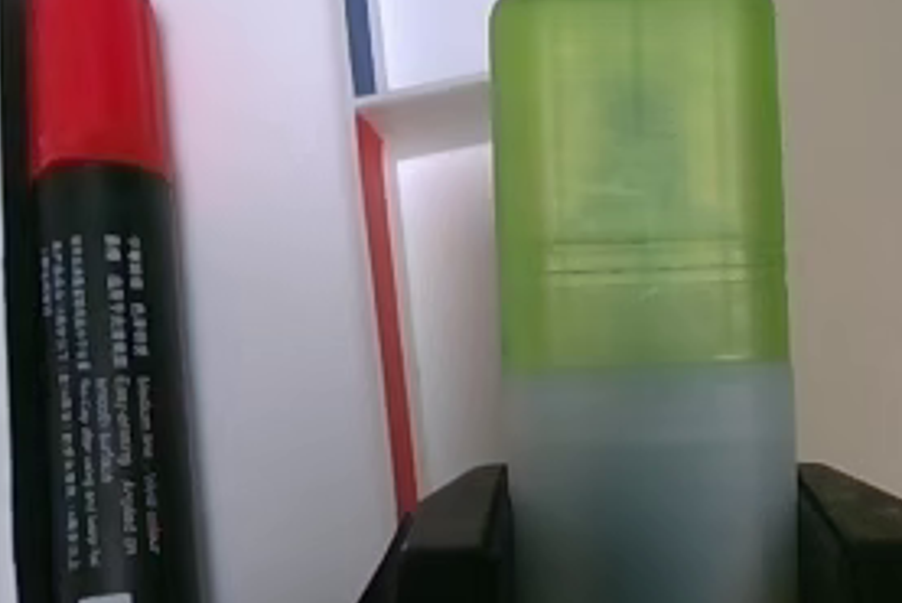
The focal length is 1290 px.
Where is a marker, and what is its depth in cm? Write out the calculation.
Position in the image: (122, 506)
Endpoints: (52, 453), (191, 444)
Apparent size = √((191 - 52)² + (453 - 444)²) = 139 px
Real size ≈ 1.6 cm
Distance from the camera = focal length · real size / apparent size = 1290 · 1.6 / 139 = 14.8 cm
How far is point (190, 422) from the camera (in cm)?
16.5
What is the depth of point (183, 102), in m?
0.17
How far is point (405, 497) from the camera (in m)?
0.16
